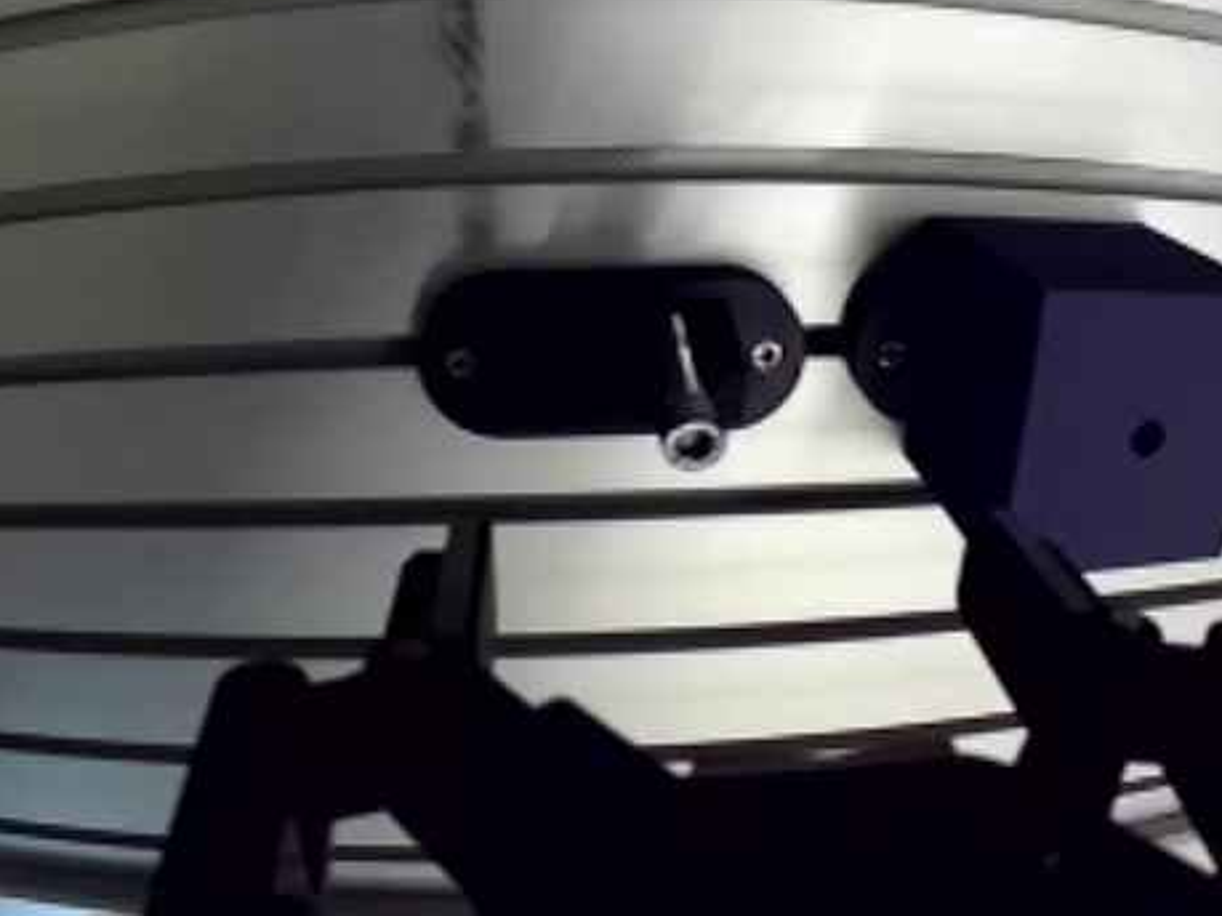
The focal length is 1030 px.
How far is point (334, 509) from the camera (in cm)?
30.5
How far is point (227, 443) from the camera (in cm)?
29.0
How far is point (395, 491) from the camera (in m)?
0.298
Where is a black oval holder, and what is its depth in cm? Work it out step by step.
Pixel: (549, 352)
Endpoints: (416, 366), (802, 366)
Apparent size = 802 − 416 = 386 px
Actual size ≈ 10.4 cm
Distance from the camera = focal length × actual size / apparent size = 1030 × 10.4 / 386 = 27.8 cm
